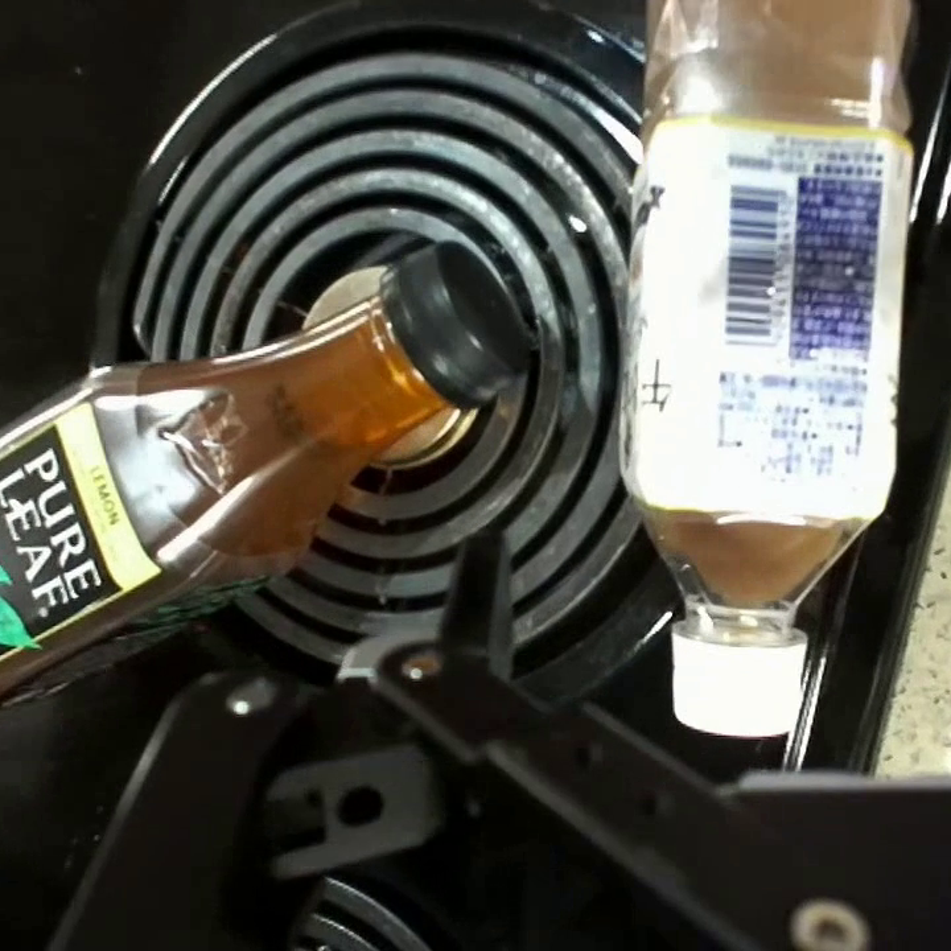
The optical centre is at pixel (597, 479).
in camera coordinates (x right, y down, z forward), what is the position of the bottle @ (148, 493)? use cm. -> (-11.3, 0.4, 24.4)
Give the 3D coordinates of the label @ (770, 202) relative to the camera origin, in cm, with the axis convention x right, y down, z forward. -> (3.7, -5.9, 20.7)
